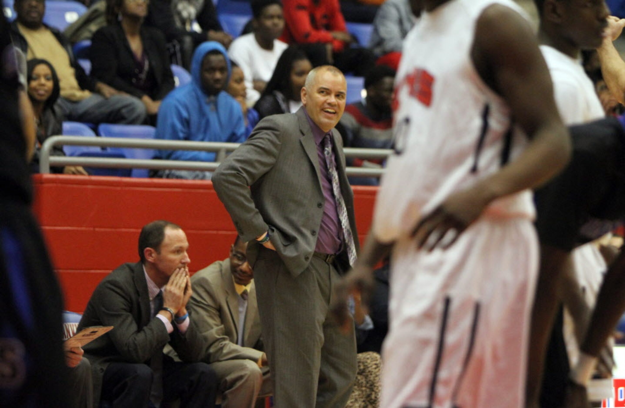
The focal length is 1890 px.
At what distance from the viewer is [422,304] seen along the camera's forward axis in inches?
204

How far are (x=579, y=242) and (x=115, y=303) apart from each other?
6.53m

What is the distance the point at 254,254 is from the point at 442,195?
6572 millimetres

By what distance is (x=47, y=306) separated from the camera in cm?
473

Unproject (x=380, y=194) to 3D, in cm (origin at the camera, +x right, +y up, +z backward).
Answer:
(20, 3, -556)

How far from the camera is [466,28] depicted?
5.29 metres

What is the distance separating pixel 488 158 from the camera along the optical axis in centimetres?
523

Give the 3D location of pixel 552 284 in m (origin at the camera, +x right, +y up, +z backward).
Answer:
(0.73, -0.25, -5.80)

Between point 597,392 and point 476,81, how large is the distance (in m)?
1.78

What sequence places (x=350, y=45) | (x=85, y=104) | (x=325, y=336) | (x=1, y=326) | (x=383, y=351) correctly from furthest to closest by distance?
1. (x=350, y=45)
2. (x=85, y=104)
3. (x=325, y=336)
4. (x=383, y=351)
5. (x=1, y=326)

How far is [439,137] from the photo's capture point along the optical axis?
207 inches

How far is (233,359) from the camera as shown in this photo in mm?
13219

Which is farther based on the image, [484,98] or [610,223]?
[610,223]

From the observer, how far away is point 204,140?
16.2 metres

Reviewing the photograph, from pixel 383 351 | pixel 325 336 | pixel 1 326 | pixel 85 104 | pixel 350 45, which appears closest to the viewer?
pixel 1 326

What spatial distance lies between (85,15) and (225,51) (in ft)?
11.7

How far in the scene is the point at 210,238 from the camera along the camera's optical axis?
1524 centimetres

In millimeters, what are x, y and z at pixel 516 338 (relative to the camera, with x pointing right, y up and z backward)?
(568, -373, -5262)

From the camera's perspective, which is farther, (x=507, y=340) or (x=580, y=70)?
(x=580, y=70)

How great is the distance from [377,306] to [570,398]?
8.32m

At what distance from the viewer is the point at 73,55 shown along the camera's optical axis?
1828 cm

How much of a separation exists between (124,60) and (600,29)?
40.9 feet

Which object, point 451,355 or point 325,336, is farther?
point 325,336
